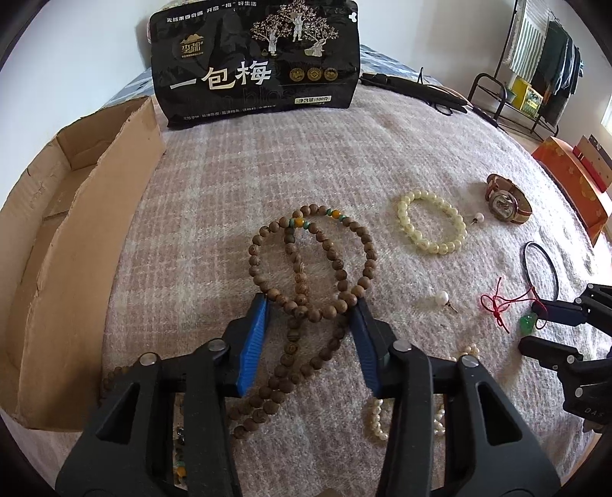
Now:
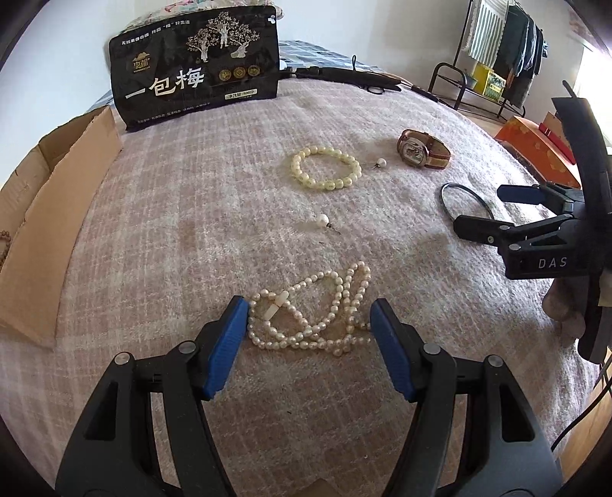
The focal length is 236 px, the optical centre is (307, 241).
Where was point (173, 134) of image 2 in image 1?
[235, 142]
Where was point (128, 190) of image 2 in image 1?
[184, 220]
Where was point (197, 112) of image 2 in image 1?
[260, 115]
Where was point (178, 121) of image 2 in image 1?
[236, 124]
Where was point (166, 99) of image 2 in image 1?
[222, 95]
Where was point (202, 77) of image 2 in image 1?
[268, 73]
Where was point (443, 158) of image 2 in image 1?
[527, 215]
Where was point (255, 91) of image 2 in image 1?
[329, 98]
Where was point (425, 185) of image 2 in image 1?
[513, 246]
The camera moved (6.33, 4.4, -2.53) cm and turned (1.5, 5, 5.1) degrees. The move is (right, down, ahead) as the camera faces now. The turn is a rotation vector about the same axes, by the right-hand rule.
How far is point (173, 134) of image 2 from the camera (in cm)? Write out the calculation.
Same point in image 1: (235, 142)
Lens distortion: too large to triangulate
Depth by eye ≈ 22.2 cm
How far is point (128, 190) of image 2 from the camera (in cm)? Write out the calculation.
Same point in image 1: (184, 220)
Lens distortion: too large to triangulate
Depth by eye ≈ 16.4 cm
